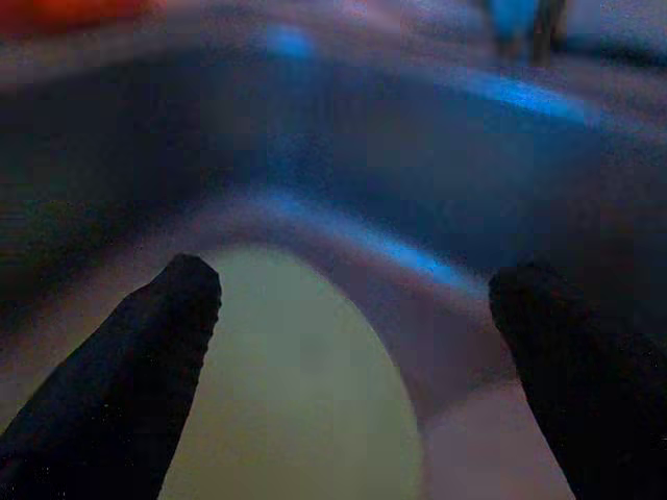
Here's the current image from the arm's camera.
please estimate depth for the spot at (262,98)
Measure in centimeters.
about 34.0 cm
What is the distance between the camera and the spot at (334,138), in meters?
about 0.344 m
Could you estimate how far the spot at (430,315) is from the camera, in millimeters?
about 337 mm
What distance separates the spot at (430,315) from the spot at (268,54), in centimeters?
about 24.3 cm
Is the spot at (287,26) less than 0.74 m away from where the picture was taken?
yes
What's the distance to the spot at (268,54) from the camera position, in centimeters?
about 32.3 cm
